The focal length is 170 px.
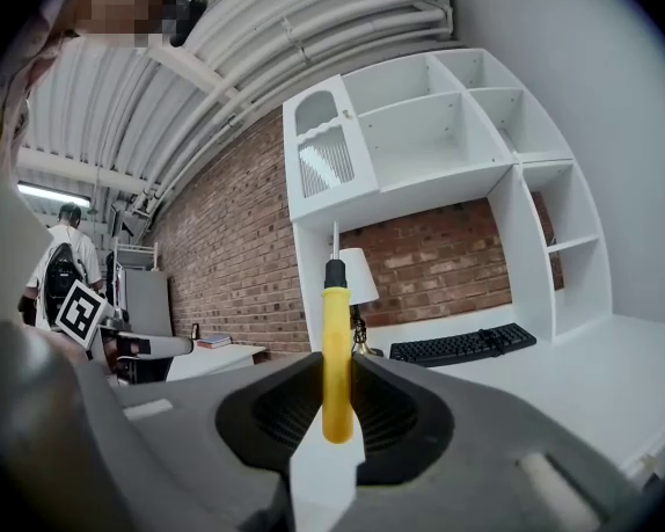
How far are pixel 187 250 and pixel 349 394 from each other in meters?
2.094

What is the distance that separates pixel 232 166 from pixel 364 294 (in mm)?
1568

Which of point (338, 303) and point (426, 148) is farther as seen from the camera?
point (426, 148)

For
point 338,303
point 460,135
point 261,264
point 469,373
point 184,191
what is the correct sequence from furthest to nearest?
point 184,191 > point 261,264 > point 460,135 > point 469,373 > point 338,303

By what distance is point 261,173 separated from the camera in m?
1.116

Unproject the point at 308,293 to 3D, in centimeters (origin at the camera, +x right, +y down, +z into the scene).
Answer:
(-7.7, 9.0, 55.8)

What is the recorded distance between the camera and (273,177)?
1.056 metres

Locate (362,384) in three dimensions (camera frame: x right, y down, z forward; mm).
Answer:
(17, 70, 91)

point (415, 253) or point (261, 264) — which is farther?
point (261, 264)

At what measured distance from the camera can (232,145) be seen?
135.3cm

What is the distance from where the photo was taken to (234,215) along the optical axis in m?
1.200

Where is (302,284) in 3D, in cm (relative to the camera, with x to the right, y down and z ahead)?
(-9.4, 5.9, 55.1)

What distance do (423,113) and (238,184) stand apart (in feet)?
4.295

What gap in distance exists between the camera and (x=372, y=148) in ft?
2.123

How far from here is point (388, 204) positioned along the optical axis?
547mm

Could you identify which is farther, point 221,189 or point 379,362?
point 221,189

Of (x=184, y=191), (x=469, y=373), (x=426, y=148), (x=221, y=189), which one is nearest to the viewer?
(x=469, y=373)

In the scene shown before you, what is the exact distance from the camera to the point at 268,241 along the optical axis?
1.031 m

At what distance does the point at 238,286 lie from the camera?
3.706ft

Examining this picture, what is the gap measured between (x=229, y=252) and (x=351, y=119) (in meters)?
1.143

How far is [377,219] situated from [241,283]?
95.7 cm

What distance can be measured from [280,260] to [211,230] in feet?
2.845

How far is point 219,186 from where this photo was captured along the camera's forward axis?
4.418 feet
